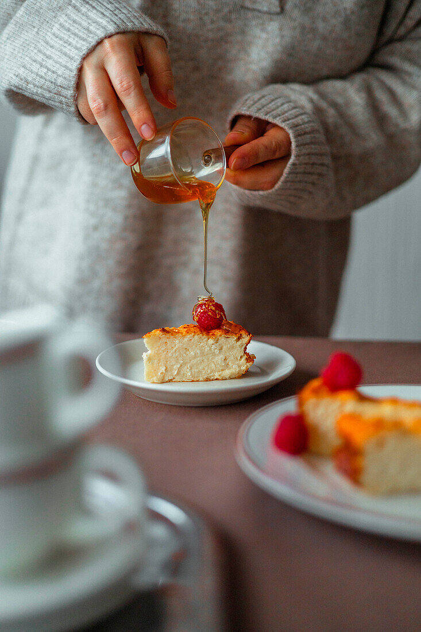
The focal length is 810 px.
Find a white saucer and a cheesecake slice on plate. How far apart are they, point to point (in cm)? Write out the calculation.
White saucer: at (197, 391), depth: about 57.5 cm
Cheesecake slice on plate: at (196, 353), depth: about 65.0 cm
Gap in the image plane: about 2.3 cm
Depth gap = 65.0 - 57.5 = 7.5 cm
Total distance = sqrt(gap in the image plane^2 + depth gap^2) = sqrt(2.3^2 + 7.5^2) = 7.8 cm
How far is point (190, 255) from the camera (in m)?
0.931
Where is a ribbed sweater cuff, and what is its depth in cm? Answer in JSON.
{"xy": [302, 162], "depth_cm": 74.3}
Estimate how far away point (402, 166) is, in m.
0.900
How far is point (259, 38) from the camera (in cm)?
84.9
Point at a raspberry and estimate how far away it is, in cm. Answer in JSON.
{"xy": [291, 434], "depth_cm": 48.1}
